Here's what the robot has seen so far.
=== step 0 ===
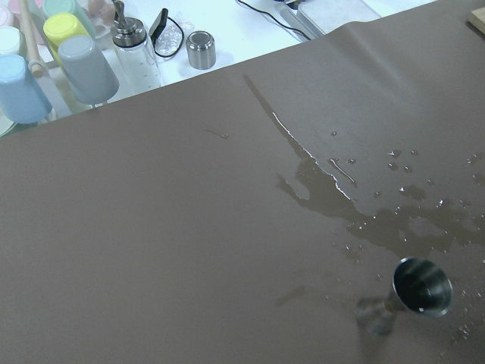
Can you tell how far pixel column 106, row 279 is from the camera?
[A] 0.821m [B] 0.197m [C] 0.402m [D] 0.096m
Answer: C
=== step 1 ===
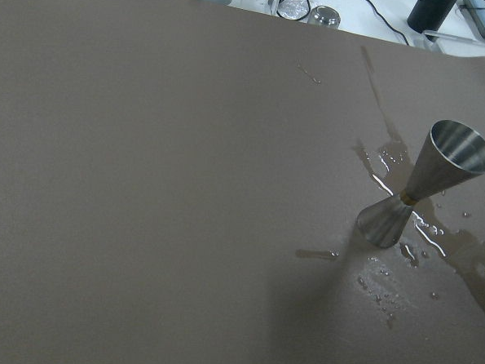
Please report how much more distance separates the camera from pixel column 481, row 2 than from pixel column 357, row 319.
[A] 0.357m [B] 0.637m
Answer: B
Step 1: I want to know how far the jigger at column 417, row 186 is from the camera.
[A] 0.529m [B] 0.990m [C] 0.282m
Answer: C
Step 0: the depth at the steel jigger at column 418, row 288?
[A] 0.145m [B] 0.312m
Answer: B
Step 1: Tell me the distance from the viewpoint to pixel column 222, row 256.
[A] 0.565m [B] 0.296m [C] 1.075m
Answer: B
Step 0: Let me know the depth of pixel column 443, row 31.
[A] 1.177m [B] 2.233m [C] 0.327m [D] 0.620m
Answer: D
